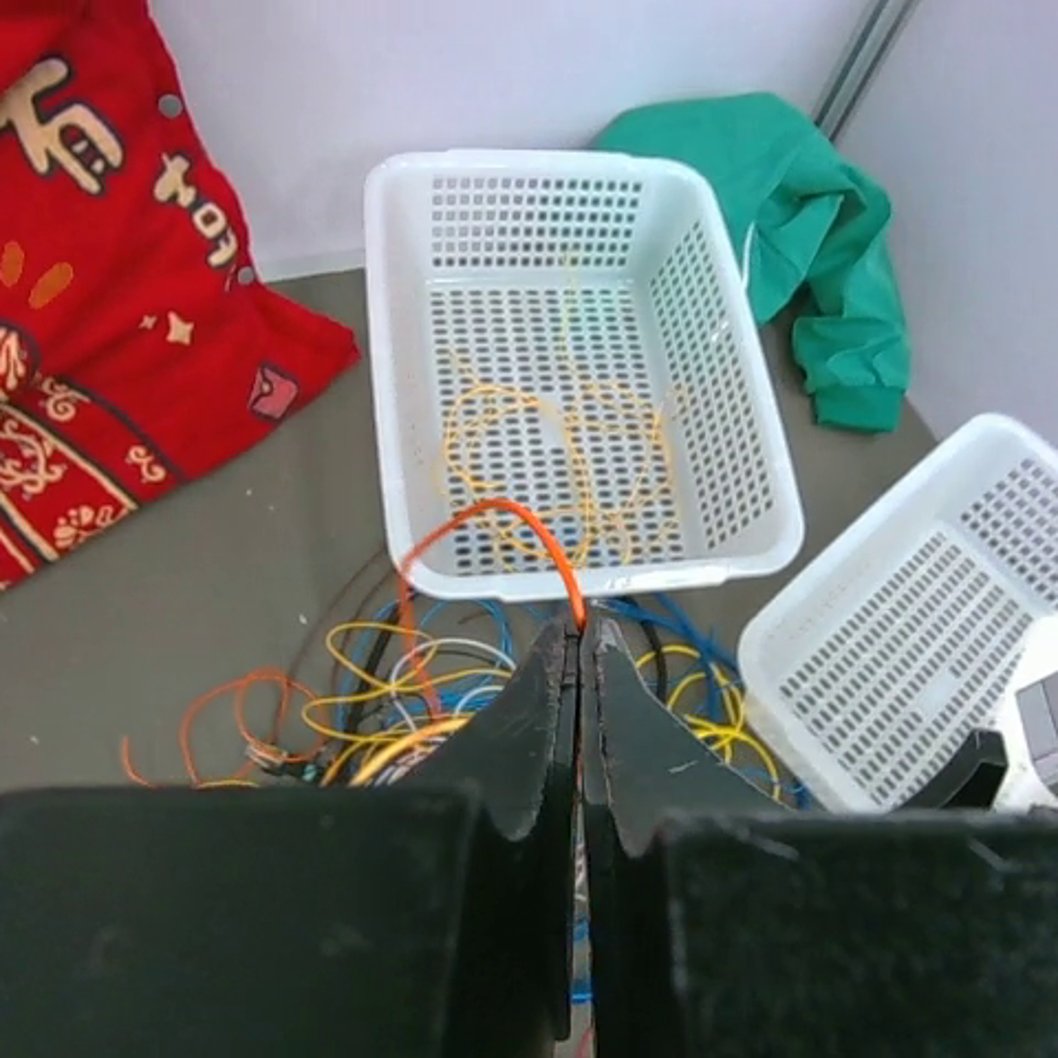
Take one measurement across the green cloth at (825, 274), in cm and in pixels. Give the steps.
Actual span ≈ 31.6 cm
Edges: (683, 101), (909, 377)
Apparent span = √((909 - 683)² + (377 - 101)²) = 357 px
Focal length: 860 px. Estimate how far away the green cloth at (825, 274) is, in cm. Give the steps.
Distance from the camera = focal length × actual span / apparent span = 860 × 31.6 / 357 = 76.1 cm
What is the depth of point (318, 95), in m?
0.64
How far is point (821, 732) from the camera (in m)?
0.62
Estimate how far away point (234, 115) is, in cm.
62.3
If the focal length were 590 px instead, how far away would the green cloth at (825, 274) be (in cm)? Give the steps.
Distance from the camera = focal length × actual span / apparent span = 590 × 31.6 / 357 = 52.2 cm
